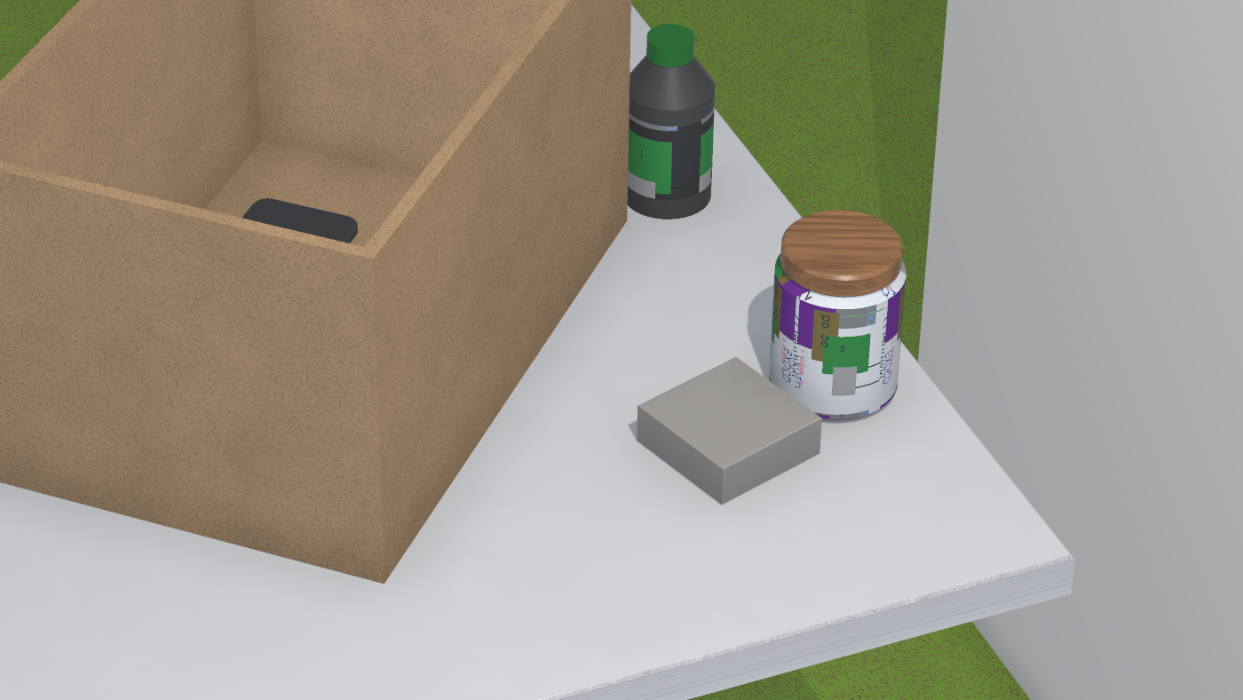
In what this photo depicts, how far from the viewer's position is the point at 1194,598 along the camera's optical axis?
2.472 meters

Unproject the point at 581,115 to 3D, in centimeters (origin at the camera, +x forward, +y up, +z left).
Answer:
(207.8, 14.0, 2.4)

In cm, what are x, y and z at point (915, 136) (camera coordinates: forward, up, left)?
(342.8, 21.0, -28.9)

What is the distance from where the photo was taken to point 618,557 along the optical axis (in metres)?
1.952

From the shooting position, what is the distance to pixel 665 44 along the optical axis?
216.2cm

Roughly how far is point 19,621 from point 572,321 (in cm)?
41.0

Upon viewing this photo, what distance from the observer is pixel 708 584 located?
1.934 m

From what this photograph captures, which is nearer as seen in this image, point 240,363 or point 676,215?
point 240,363

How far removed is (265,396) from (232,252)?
0.092 metres

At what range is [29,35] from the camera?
355.3 centimetres

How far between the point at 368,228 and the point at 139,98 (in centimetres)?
18.7

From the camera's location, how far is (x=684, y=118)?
7.133 feet

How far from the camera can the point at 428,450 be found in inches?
76.80

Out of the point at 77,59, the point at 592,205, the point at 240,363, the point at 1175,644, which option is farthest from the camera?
the point at 1175,644

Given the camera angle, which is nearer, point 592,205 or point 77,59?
point 77,59

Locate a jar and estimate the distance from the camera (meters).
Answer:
(838,314), 2.000 meters

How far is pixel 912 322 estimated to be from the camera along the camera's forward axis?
318.0 cm

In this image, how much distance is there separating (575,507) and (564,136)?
226 mm
